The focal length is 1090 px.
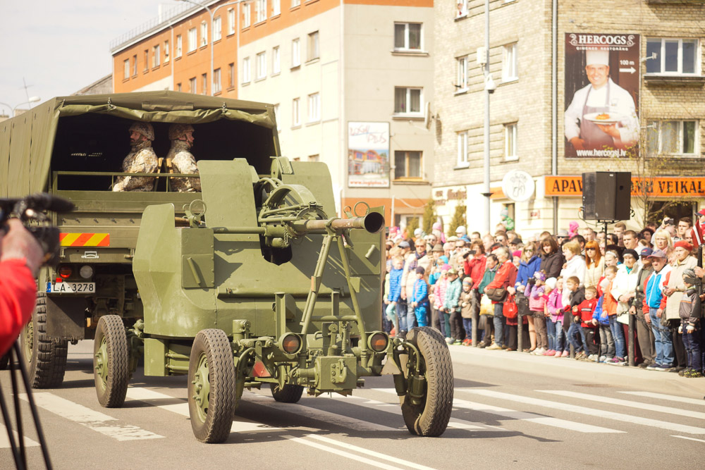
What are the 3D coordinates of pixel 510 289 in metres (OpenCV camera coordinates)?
(2.73, 0.94, 18.72)

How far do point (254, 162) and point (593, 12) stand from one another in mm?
24717

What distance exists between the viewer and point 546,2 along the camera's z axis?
36250mm

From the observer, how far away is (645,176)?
35031 millimetres

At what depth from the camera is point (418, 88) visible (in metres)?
50.0

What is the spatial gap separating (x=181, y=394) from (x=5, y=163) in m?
5.03

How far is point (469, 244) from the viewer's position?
71.3 feet

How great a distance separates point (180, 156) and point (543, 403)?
213 inches

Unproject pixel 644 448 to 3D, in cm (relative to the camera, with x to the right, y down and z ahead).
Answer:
(254, 186, 945)

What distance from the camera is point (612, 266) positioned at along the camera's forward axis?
16.6 meters

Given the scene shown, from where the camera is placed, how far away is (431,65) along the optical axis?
50.2 meters

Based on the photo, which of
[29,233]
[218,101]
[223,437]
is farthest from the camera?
[218,101]

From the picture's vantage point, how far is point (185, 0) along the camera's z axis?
45500 mm

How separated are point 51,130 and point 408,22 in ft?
125

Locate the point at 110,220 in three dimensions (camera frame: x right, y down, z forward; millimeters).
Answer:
(-2831, -165, 12703)

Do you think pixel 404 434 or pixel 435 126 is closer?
pixel 404 434

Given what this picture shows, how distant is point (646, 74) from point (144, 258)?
28.8m

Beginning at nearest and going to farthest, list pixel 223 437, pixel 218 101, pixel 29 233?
1. pixel 29 233
2. pixel 223 437
3. pixel 218 101

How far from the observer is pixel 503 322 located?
63.4 feet

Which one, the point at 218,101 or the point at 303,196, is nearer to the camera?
the point at 303,196

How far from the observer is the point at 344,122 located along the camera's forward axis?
49.1 m

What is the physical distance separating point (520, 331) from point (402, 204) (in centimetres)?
3164

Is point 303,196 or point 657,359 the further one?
point 657,359
